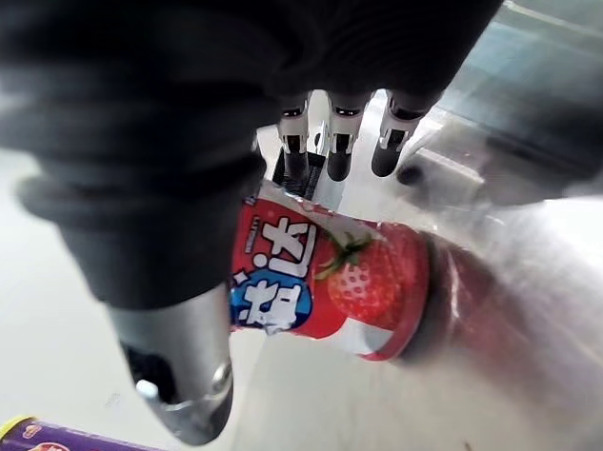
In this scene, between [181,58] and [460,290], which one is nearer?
[181,58]

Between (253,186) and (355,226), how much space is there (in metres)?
0.08

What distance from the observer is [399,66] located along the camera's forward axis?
0.238 ft

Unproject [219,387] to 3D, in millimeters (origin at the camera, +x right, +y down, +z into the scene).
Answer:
(-23, 46, 78)

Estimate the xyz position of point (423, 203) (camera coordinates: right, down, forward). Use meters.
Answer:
(0.078, -0.014, 0.187)

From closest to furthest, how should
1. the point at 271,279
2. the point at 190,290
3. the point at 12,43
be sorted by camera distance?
the point at 12,43
the point at 190,290
the point at 271,279

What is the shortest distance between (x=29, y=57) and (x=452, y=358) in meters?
0.17

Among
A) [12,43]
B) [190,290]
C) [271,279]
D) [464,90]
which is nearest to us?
[12,43]

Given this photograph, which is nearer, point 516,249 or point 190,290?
point 190,290

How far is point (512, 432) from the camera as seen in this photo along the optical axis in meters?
0.10

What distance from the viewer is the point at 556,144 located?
13.0 centimetres

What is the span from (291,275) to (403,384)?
0.10 metres

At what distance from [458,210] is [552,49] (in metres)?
0.09

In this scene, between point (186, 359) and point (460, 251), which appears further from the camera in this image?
point (460, 251)

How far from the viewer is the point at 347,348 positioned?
0.471 feet

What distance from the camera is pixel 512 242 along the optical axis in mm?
129

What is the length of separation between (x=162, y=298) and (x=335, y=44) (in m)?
0.07

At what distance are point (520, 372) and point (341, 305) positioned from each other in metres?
0.07

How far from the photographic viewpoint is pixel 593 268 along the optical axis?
0.10m

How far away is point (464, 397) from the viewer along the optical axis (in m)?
0.12

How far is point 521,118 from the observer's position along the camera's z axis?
0.15 meters

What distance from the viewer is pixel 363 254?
0.13 meters

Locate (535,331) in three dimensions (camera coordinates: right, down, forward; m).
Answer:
(0.089, 0.041, 0.110)
